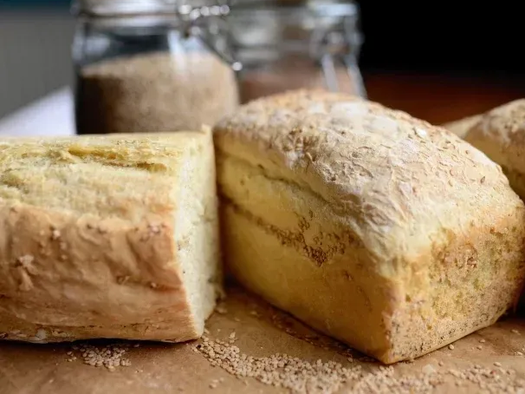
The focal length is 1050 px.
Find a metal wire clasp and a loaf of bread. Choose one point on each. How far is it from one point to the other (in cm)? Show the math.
Metal wire clasp: pixel (204, 12), depth ~ 74.5 cm
Loaf of bread: pixel (370, 223), depth ~ 56.7 cm
Offset across the image ~ 18.0 cm
Depth offset = 74.5 - 56.7 = 17.8 cm
Distance = sqrt(offset across the image**2 + depth offset**2) = sqrt(18.0**2 + 17.8**2) = 25.3 cm
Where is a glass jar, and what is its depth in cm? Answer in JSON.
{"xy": [150, 46], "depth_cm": 73.8}
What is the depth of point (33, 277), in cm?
56.9
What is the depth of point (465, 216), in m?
0.585
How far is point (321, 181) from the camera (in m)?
0.593
